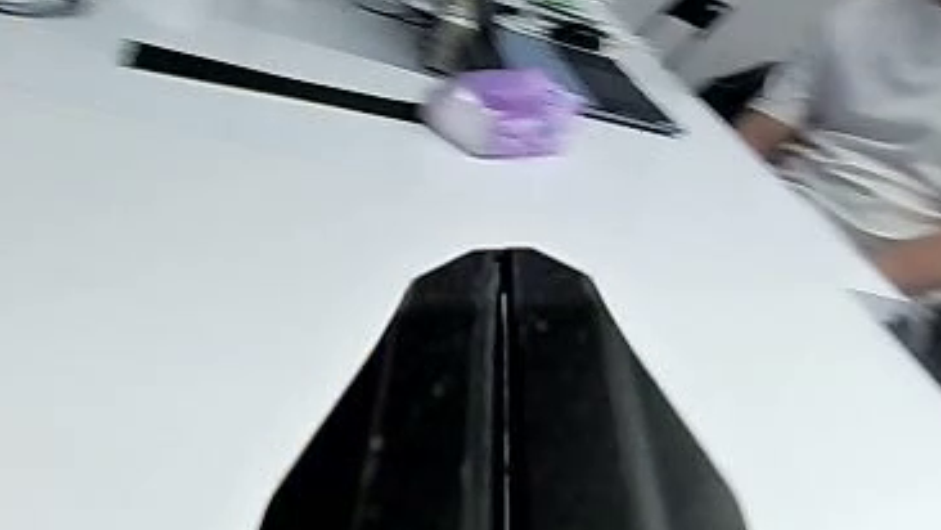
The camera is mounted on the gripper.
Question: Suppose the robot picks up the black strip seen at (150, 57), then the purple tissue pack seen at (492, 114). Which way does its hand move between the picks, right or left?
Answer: right

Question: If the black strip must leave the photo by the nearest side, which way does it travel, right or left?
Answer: left

